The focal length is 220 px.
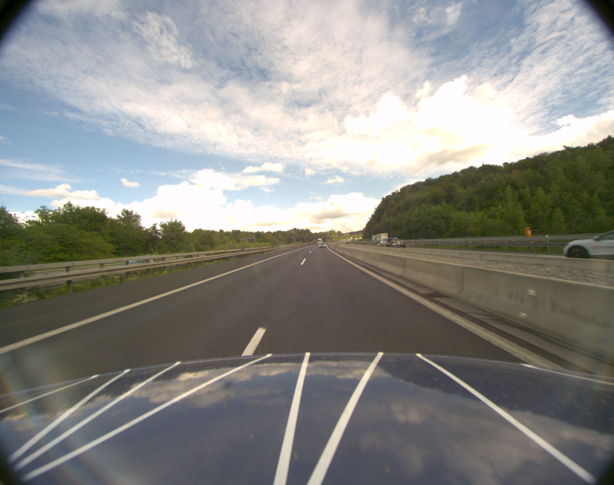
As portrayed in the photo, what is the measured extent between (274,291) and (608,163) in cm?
10815

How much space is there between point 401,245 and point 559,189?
72800 mm

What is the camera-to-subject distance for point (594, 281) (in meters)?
4.37

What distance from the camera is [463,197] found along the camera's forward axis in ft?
250

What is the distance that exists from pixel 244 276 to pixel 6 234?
30.0 m

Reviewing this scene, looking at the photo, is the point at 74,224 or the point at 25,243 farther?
the point at 74,224

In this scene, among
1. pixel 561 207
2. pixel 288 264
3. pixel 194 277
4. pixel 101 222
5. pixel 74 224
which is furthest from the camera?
pixel 561 207

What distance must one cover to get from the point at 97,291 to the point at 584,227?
87152 millimetres

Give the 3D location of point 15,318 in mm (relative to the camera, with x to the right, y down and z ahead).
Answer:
(-7443, 1864, 5478)

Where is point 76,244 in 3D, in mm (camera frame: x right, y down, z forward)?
(-28989, -36, 27017)

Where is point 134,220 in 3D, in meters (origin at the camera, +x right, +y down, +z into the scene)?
(-31.65, -4.39, 39.27)

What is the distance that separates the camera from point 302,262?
18491 mm

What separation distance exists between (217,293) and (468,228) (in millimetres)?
71079

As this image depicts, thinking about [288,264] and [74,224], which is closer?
[288,264]

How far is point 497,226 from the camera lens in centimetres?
5837

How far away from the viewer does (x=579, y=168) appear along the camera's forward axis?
2570 inches

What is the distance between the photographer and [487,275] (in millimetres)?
5786

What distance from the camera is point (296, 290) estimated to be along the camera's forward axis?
7.63 m

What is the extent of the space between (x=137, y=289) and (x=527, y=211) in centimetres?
8380

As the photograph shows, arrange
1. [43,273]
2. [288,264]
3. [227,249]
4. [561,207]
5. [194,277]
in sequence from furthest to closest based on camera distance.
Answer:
1. [561,207]
2. [227,249]
3. [288,264]
4. [194,277]
5. [43,273]

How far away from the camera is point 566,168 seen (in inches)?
2686

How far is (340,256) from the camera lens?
78.8 ft
